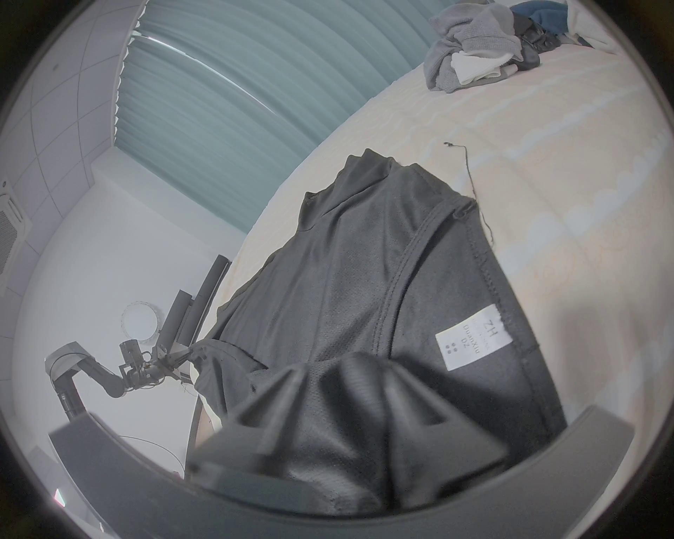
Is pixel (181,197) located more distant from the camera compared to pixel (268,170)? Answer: yes
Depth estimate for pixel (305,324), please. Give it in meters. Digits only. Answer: 0.16
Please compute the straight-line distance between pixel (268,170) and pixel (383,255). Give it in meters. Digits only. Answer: 1.94
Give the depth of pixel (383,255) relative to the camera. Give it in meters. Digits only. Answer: 0.13
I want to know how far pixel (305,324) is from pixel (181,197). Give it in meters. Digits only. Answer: 2.88
